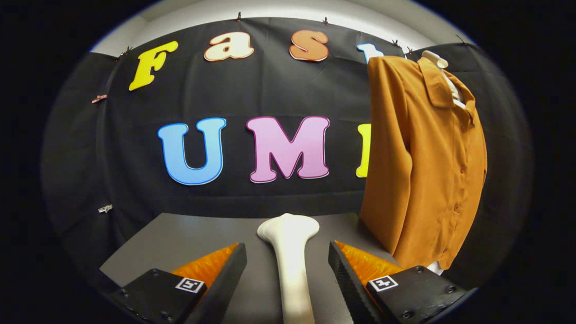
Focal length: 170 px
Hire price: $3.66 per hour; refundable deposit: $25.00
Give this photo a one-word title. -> Fashion
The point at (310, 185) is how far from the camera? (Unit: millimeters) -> 784
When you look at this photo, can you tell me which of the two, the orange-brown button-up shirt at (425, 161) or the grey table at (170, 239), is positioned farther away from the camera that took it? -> grey table
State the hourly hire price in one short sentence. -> The hire price is $3.66 per hour.
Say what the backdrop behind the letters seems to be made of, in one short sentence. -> The backdrop seems to be made of black fabric.
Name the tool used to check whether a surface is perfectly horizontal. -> A spirit level
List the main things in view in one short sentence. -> There is an orange-brown shirt, a cream long-handled object, a grey table, colourful letters on a black backdrop and two gripper jaws.
